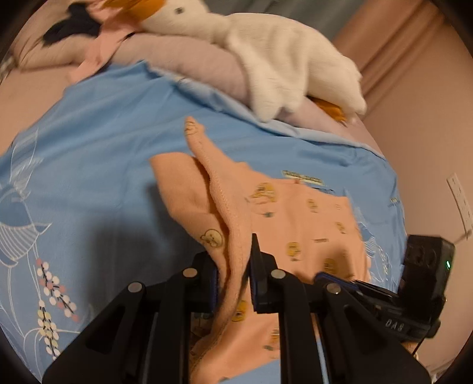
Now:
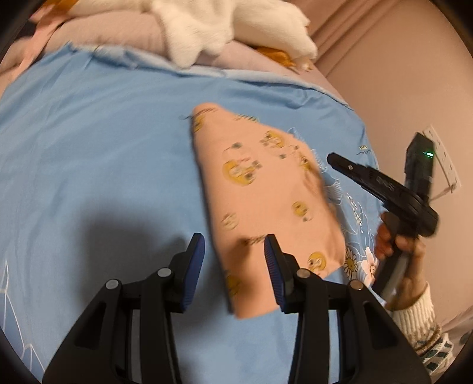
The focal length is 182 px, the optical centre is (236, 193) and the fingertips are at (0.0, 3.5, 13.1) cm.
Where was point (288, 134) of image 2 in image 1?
[340, 193]
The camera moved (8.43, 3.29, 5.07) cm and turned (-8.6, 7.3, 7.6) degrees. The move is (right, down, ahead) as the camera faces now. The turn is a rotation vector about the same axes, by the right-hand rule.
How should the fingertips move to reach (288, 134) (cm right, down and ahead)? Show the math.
Same point in image 1: (340, 193)
Lens distortion: too large to triangulate
Estimated depth ≈ 25.8 cm
Right of the camera ≈ 7.7 cm
Down from the camera ≈ -8.9 cm
From the fingertips = (right, down, depth) - fingertips = (7.7, -8.9, 25.8) - (0.0, 3.5, 13.1) = (7.7, -12.4, 12.7) cm
Between the fingers? no
